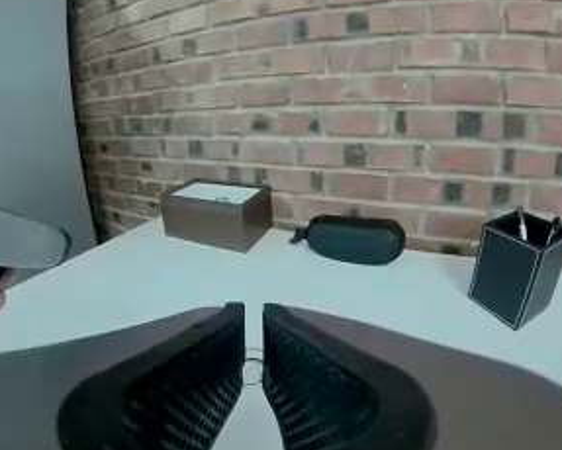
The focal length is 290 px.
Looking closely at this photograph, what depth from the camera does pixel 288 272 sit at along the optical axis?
0.495 m

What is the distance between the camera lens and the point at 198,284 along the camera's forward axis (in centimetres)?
46.7

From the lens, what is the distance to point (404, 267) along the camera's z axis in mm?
493

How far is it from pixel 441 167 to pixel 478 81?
156 millimetres

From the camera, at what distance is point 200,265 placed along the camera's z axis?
51.8 cm

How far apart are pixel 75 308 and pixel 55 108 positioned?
0.574m

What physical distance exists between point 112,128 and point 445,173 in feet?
2.733

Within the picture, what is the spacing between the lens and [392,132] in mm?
483

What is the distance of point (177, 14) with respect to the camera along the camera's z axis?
524 mm

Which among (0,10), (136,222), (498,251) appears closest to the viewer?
(498,251)

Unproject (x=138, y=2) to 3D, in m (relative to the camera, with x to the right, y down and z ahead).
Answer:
(-0.351, -0.538, 0.544)

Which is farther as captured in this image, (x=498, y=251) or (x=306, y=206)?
(x=306, y=206)

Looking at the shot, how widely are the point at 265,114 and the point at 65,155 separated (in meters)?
0.593

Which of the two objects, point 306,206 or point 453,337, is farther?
point 306,206

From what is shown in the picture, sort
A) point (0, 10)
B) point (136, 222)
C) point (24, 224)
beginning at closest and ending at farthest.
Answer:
point (24, 224)
point (0, 10)
point (136, 222)

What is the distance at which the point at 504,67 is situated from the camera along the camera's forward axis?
1.220ft

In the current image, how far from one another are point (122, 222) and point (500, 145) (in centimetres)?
98.3

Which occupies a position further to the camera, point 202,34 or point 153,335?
point 202,34

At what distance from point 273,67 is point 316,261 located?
0.368 m

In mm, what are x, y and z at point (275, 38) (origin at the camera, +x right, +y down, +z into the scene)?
(-6, -347, 480)

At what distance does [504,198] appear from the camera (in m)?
0.456

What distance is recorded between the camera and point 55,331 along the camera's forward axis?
350 millimetres

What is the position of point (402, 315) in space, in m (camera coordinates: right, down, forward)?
(0.162, 0.125, 0.392)
